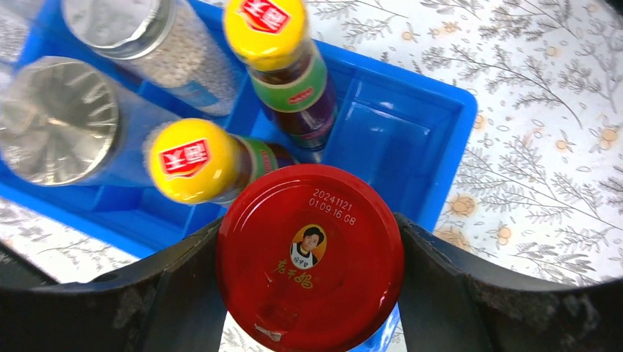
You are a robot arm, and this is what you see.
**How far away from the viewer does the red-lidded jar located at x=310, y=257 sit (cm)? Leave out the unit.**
11.1

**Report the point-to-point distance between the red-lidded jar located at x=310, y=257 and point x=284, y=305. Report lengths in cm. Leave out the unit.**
1.8

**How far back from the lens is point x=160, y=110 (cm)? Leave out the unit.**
21.3

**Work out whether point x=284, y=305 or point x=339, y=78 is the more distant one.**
point x=339, y=78

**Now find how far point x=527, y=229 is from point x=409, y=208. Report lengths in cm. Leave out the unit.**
12.6

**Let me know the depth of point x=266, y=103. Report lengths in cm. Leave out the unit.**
17.8

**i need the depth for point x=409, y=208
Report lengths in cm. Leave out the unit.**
25.8

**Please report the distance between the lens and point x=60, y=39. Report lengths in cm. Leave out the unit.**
26.4

